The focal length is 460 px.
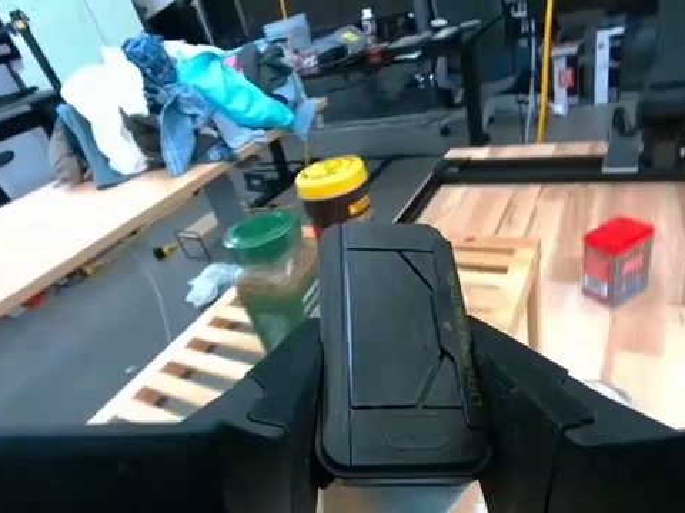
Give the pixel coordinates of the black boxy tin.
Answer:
(397, 335)

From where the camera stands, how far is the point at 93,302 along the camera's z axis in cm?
235.2

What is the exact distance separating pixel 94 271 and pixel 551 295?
2715 mm

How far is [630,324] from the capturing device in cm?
49.0

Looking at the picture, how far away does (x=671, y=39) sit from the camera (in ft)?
2.13

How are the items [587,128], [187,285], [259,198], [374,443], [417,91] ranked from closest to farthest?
[374,443], [187,285], [587,128], [259,198], [417,91]

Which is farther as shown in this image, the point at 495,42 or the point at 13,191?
the point at 13,191

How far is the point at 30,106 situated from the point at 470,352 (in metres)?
2.94

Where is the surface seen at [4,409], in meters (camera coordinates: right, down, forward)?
(-1.299, 0.591, 1.777)

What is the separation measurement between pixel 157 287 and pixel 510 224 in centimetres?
198.1

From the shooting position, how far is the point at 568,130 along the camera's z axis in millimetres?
2532

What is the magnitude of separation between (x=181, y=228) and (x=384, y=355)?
2918 mm

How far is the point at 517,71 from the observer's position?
252.8 centimetres

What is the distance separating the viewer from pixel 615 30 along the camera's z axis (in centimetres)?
255.4

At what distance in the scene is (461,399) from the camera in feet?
0.27

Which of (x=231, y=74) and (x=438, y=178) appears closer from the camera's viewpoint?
(x=438, y=178)

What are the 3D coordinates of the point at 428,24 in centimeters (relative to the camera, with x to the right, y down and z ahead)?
(38.6, -103.6, 205.5)

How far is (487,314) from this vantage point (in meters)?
0.32
